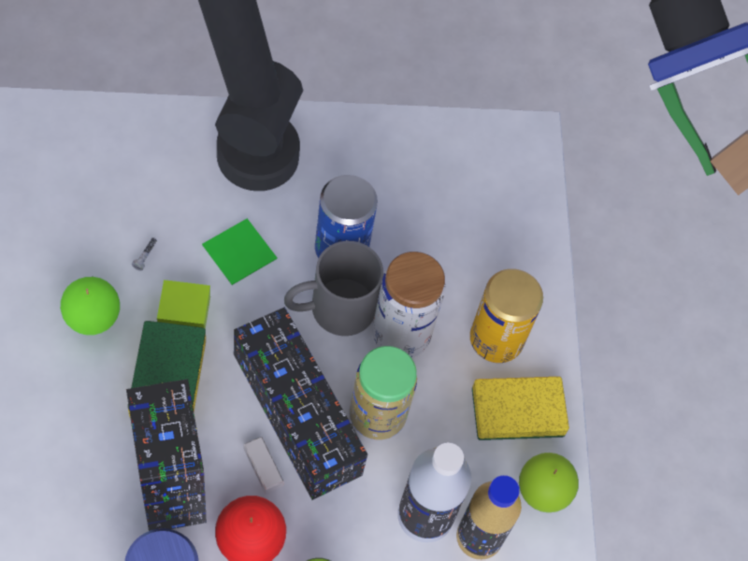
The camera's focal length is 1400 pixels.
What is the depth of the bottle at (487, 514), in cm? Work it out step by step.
True size ≈ 5.0 cm
Endpoints: (468, 505), (511, 527)
Size in the image = √((511 - 468)² + (527 - 505)²) = 48 px
Distance from the camera = focal length × true size / size in the image = 1400 × 5.0 / 48 = 145.8 cm
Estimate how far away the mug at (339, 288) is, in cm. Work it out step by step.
True size ≈ 11.1 cm
Endpoints: (319, 324), (365, 245)
Size in the image = √((365 - 319)² + (324 - 245)²) = 91 px
Distance from the camera = focal length × true size / size in the image = 1400 × 11.1 / 91 = 170.8 cm
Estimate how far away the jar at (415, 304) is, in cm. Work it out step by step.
True size ≈ 6.8 cm
Endpoints: (380, 294), (439, 311)
Size in the image = √((439 - 380)² + (311 - 294)²) = 61 px
Distance from the camera = focal length × true size / size in the image = 1400 × 6.8 / 61 = 156.1 cm
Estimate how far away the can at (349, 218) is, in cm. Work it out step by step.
True size ≈ 6.4 cm
Endpoints: (318, 215), (373, 221)
Size in the image = √((373 - 318)² + (221 - 215)²) = 55 px
Distance from the camera = focal length × true size / size in the image = 1400 × 6.4 / 55 = 162.9 cm
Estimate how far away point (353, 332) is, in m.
1.648
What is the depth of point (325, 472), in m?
1.499
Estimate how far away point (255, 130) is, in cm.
162.1
